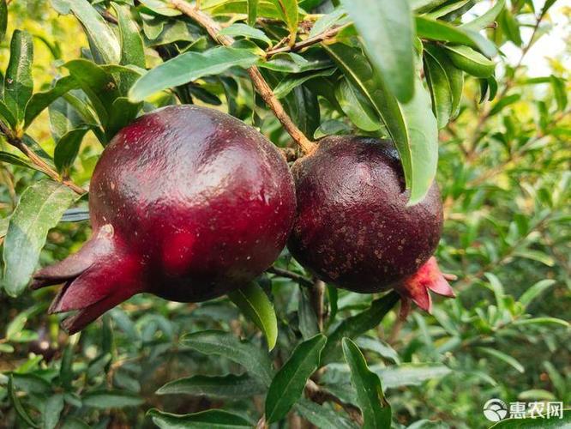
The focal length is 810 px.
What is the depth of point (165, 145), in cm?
29.5
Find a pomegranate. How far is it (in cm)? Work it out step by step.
Pixel: (176, 214)
Edge pixels: (50, 309), (273, 147)
Size in the image = sqrt((273 - 50)**2 + (309 - 147)**2) = 276 px
Physical size ~ 9.9 cm
Depth = focal length * physical size / size in the image = 810 * 9.9 / 276 = 29.1 cm
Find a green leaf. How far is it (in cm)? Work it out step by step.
Pixel: (398, 118)
Edge pixels: (338, 43), (434, 177)
Size in the image = sqrt((434 - 338)**2 + (177 - 43)**2) = 165 px
Physical size ~ 6.0 cm
Depth = focal length * physical size / size in the image = 810 * 6.0 / 165 = 29.5 cm
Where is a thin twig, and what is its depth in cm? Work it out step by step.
Pixel: (308, 41)
Edge pixels: (267, 56), (348, 24)
Size in the image = sqrt((348 - 267)**2 + (56 - 24)**2) = 87 px
Physical size ~ 3.4 cm
Depth = focal length * physical size / size in the image = 810 * 3.4 / 87 = 31.7 cm
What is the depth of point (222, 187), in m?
0.288
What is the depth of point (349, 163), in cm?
33.1
